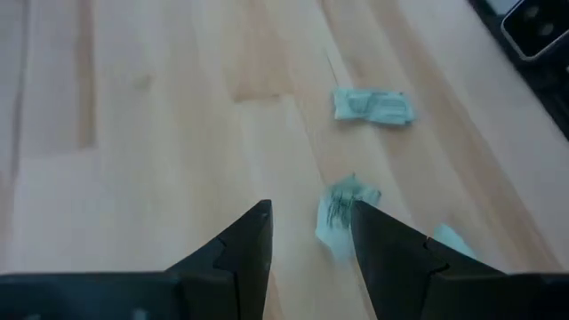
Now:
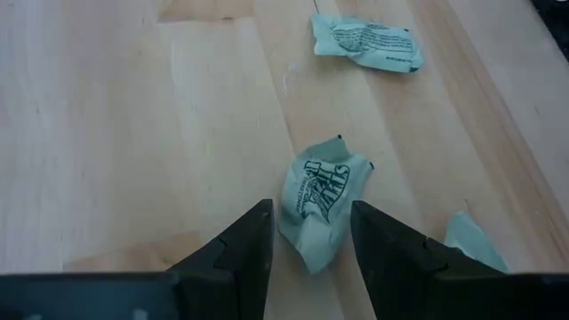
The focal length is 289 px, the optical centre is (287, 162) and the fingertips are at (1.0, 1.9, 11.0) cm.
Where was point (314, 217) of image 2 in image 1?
[338, 231]
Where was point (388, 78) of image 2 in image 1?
[389, 129]
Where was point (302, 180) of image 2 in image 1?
[329, 205]
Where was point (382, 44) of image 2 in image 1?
[384, 105]
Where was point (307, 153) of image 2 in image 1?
[333, 186]
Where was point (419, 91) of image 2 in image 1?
[414, 136]
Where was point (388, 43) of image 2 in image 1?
[388, 104]
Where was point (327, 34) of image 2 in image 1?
[344, 102]
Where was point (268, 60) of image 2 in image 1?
[304, 124]
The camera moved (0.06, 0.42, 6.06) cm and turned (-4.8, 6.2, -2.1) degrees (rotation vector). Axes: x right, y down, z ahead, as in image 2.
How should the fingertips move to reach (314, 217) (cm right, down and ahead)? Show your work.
In image 1: (338, 231)
Lens distortion: small, but the point shifts too little to triangulate reliably
Depth ≈ 10.0 cm
Right of the camera = (x - centre x) · depth / focal length = (314 - 287) · 10.0 / 289 = 0.9 cm
Down from the camera = (y - centre y) · depth / focal length = (217 - 162) · 10.0 / 289 = 1.9 cm
From the fingertips = (right, down, depth) - fingertips = (0.9, 1.9, 10.0) - (1.0, 1.9, 11.0) = (-0.1, 0.0, -1.0) cm
Between the fingers? yes
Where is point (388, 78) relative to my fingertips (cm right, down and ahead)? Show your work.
In image 1: (389, 129)
Lens distortion: small
With the camera's turn undone = (389, 129) rotated by (4.8, -6.2, 2.1) degrees = (358, 109)
Shift in y = 109 - 78 = 31 px
Pixels from centre = 109 - 162 = -53 px
Depth = (focal length · move down - pixels from centre · move ahead) / shift = (289 · 0.42 - (-53) · 6.06) / 31 = (121.38 - (-321.18)) / 31 = 442.56 / 31 = 14.3 cm
Right of the camera = (x - centre x) · depth / focal length = (388 - 287) · 14.3 / 289 = 5.0 cm
Down from the camera = (y - centre y) · depth / focal length = (78 - 162) · 14.3 / 289 = -4.2 cm
From the fingertips = (right, down, depth) - fingertips = (5.0, -4.2, 14.3) - (1.0, 1.9, 11.0) = (4.0, -6.1, 3.3) cm
Between the fingers? no
